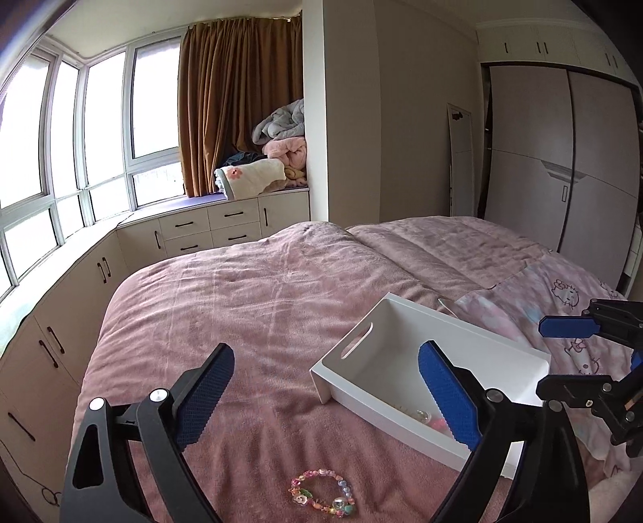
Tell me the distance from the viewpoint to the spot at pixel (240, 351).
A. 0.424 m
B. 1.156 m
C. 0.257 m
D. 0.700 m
A.
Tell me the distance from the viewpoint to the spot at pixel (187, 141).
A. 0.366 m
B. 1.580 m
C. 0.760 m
B.
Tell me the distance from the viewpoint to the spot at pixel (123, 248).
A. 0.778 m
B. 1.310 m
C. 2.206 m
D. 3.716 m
B.
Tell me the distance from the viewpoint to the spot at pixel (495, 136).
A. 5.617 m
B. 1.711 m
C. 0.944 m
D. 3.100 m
B.
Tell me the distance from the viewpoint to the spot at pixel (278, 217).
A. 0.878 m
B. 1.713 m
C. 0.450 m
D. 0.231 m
B.
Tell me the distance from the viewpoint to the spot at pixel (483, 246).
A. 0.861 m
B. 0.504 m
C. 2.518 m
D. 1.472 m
A.
